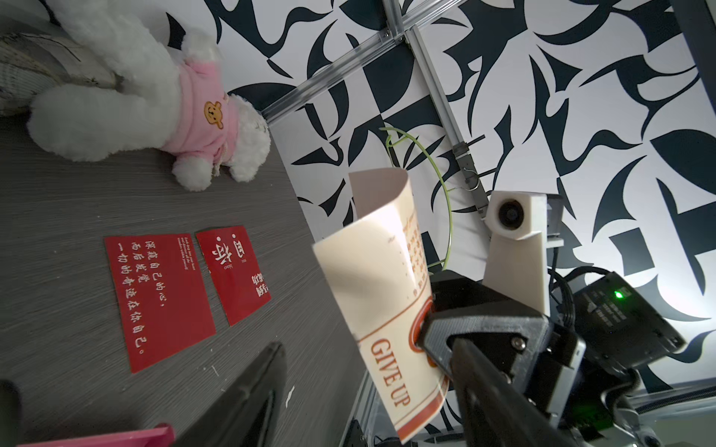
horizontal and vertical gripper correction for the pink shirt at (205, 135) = Left 0.244 m, up 0.017 m.
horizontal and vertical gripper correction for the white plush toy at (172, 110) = Left 0.260 m, up 0.054 m.
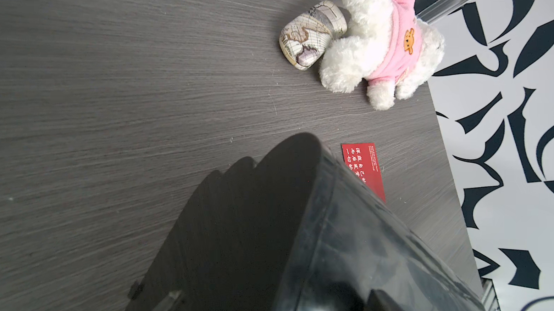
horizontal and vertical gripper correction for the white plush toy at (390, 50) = Right 0.199 m, up 0.078 m.
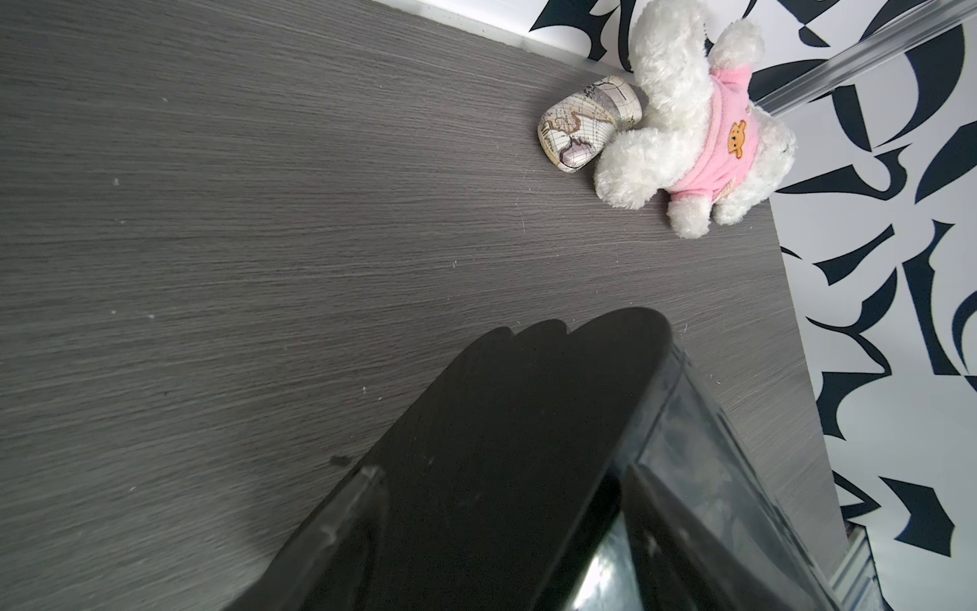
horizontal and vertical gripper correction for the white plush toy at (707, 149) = Right 0.236 m, up 0.050 m.
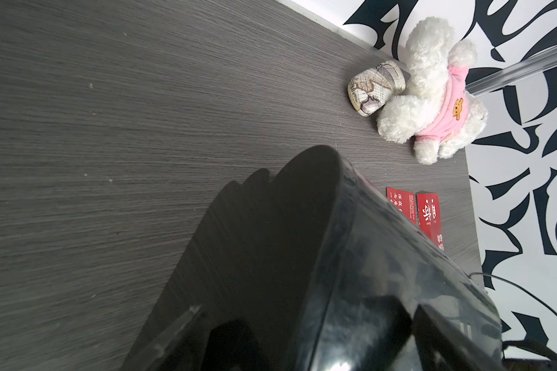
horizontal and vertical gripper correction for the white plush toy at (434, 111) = Right 0.236 m, up 0.023 m.
